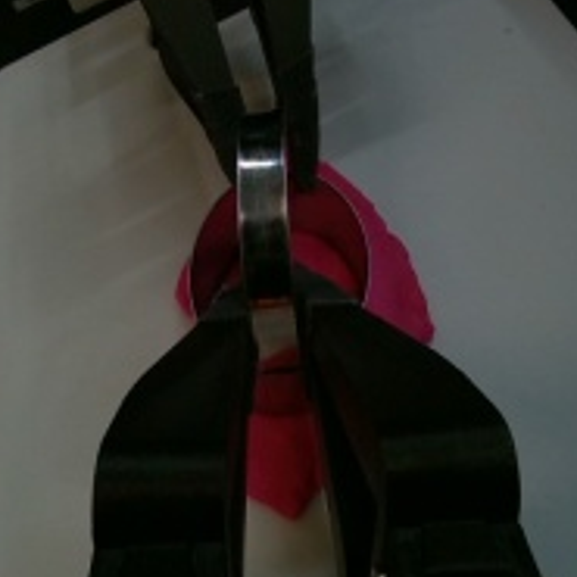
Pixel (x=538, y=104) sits 19 centimetres from the camera.
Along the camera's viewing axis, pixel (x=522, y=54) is 20 centimetres out.
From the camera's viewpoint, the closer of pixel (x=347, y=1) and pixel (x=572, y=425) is pixel (x=572, y=425).
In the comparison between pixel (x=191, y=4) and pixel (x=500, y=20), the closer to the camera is pixel (x=191, y=4).
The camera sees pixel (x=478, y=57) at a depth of 20 centimetres.
